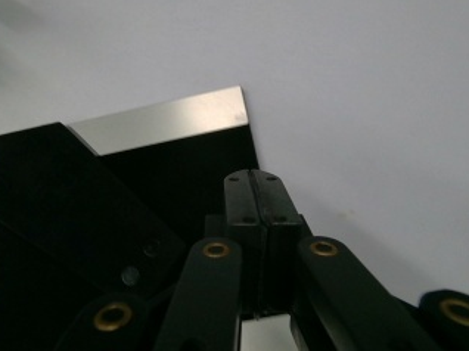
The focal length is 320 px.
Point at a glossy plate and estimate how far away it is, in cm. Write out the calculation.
Pixel: (161, 120)
Opposite edges: (85, 140), (243, 104)
Apparent span = √((243 - 85)² + (140 - 104)²) = 162 px
Actual span ≈ 10.1 cm
Depth = focal length · actual span / apparent span = 320 · 10.1 / 162 = 20.0 cm
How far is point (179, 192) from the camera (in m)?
0.174
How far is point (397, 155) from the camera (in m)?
0.168
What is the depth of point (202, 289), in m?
0.058
